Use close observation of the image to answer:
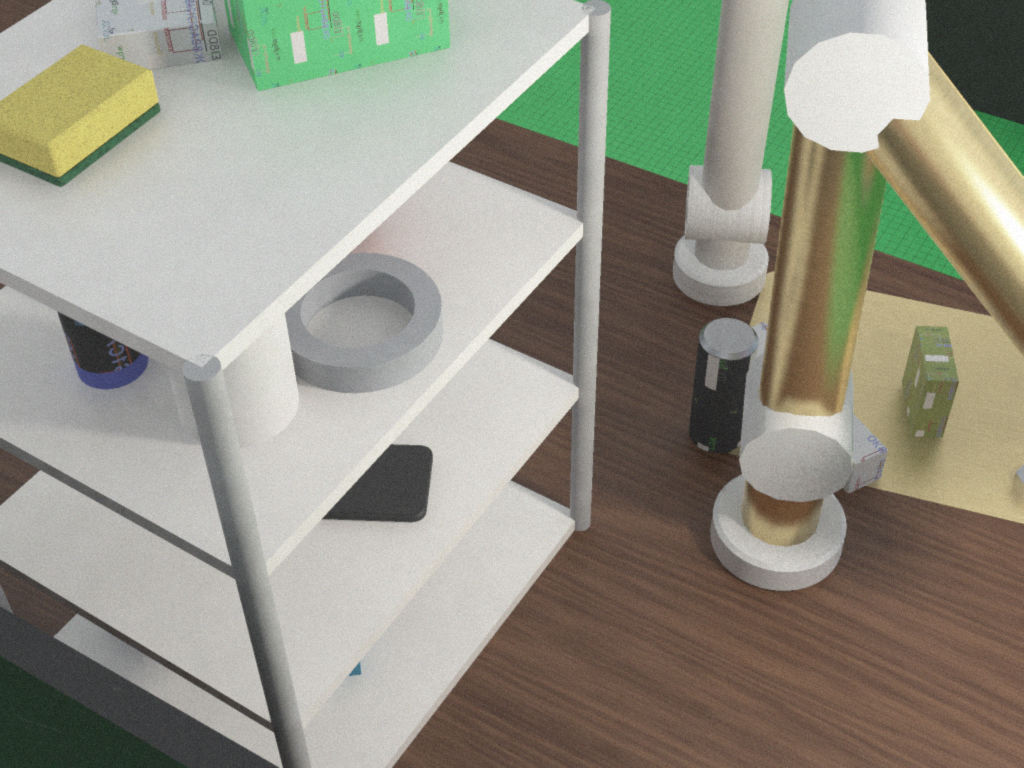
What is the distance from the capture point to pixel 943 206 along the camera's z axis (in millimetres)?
927

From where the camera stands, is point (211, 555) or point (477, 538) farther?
point (477, 538)

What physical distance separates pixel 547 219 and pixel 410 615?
0.38m

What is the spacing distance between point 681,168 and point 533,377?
5.204ft

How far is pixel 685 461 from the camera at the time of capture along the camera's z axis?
137.2cm

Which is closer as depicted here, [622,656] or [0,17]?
[622,656]

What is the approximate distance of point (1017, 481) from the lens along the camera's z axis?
133.5 cm

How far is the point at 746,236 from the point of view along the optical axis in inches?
57.56

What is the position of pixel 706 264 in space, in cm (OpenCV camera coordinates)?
(20.2, -12.4, 150.9)

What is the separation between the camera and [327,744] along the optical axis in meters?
1.15

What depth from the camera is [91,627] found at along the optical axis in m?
1.24

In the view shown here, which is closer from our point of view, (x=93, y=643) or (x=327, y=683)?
(x=327, y=683)

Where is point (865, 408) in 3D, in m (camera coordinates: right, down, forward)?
(0.345, 0.024, 1.416)

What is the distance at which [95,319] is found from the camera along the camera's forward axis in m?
0.75

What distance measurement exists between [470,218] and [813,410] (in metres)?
0.31

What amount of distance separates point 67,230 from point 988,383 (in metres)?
0.97

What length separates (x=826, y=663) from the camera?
1215mm
